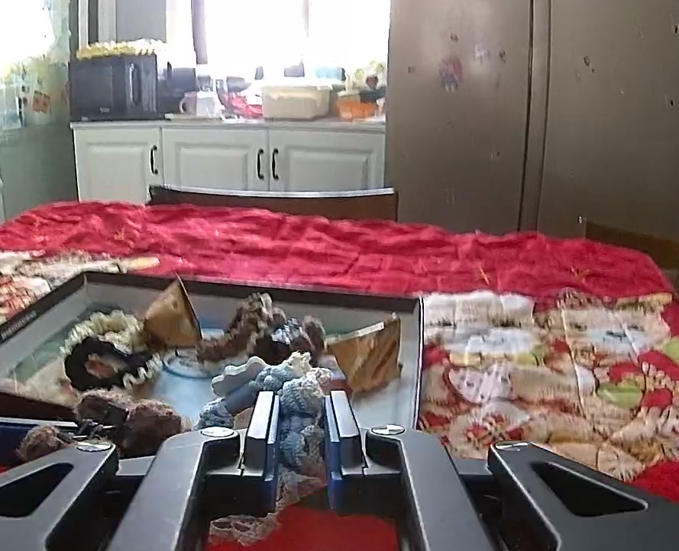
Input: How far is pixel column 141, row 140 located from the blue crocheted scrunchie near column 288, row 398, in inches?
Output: 86.5 in
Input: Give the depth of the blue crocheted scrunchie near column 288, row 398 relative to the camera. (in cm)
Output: 13.3 cm
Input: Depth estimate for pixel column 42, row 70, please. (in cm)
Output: 212.2 cm
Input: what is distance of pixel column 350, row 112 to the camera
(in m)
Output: 2.064 m
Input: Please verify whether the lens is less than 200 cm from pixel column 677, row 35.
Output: Yes
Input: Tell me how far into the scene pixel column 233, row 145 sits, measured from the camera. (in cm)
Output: 204.0 cm
